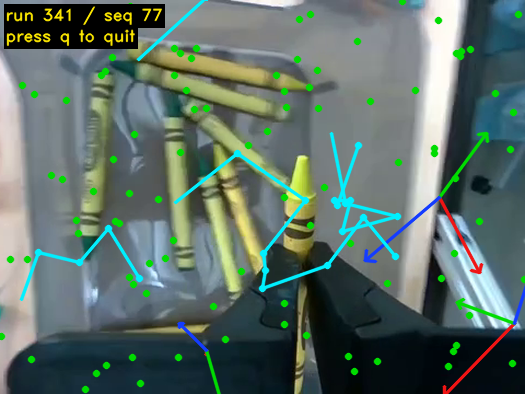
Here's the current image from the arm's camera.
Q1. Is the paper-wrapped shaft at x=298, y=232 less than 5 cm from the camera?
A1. no

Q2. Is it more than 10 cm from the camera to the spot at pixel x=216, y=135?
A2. yes

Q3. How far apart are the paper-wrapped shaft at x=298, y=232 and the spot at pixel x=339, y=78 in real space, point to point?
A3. 14.2 cm

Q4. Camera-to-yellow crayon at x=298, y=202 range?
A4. 9.5 cm

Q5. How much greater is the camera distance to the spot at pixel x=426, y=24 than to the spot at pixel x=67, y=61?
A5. 4.7 cm

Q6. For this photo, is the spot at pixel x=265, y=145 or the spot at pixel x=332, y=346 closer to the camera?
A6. the spot at pixel x=332, y=346

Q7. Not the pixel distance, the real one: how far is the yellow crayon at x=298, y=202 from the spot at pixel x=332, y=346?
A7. 3.8 cm

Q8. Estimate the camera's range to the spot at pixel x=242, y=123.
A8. 19.2 cm

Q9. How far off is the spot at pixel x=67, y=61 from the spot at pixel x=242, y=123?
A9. 8.9 cm

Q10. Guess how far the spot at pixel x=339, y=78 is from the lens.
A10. 20.9 cm

